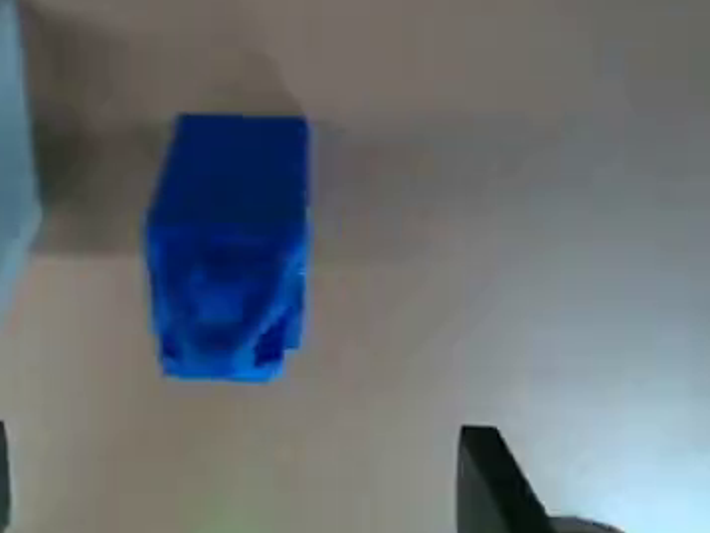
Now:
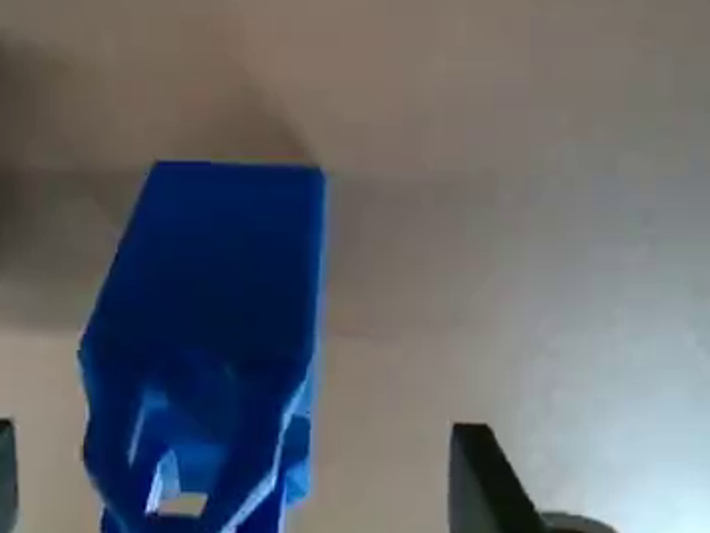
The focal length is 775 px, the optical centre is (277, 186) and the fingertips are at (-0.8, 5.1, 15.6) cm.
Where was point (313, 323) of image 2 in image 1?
[303, 222]
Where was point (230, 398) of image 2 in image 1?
[245, 269]
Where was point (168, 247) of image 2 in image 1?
[202, 167]
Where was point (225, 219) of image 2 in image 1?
[241, 150]
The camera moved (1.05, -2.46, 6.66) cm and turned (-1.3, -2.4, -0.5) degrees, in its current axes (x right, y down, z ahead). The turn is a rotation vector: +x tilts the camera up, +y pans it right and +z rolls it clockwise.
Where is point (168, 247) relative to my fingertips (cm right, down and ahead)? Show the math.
Match in image 1: (202, 167)
Lens distortion: small
With the camera's turn undone = (202, 167) rotated by (1.3, 2.4, 0.5) degrees = (235, 149)
Shift in y = 149 - 247 = -98 px
Pixels from centre = 149 - 186 = -37 px
Depth = (focal length · move down - pixels from centre · move ahead) / shift = (775 · (-2.46) - (-37) · 6.66) / (-98) = (-1906.5 - (-246.42)) / (-98) = -1660.08 / (-98) = 16.9 cm
Right of the camera = (x - centre x) · depth / focal length = (168 - 277) · 16.9 / 775 = -2.4 cm
Down from the camera = (y - centre y) · depth / focal length = (247 - 186) · 16.9 / 775 = 1.3 cm
From the fingertips = (right, down, depth) - fingertips = (-2.4, 1.3, 16.9) - (-0.8, 5.1, 15.6) = (-1.6, -3.8, 1.3) cm
Would the fingertips close on that exact spot? no
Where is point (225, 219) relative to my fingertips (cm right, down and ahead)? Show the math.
Match in image 1: (241, 150)
Lens distortion: small
With the camera's turn undone = (241, 150) rotated by (1.3, 2.4, 0.5) degrees = (274, 132)
Shift in y = 132 - 219 = -87 px
Pixels from centre = 132 - 186 = -54 px
Depth = (focal length · move down - pixels from centre · move ahead) / shift = (775 · (-2.46) - (-54) · 6.66) / (-87) = (-1906.5 - (-359.64)) / (-87) = -1546.86 / (-87) = 17.8 cm
Right of the camera = (x - centre x) · depth / focal length = (225 - 277) · 17.8 / 775 = -1.2 cm
Down from the camera = (y - centre y) · depth / focal length = (219 - 186) · 17.8 / 775 = 0.8 cm
From the fingertips = (right, down, depth) - fingertips = (-1.2, 0.8, 17.8) - (-0.8, 5.1, 15.6) = (-0.4, -4.3, 2.2) cm
Would the fingertips close on that exact spot? no
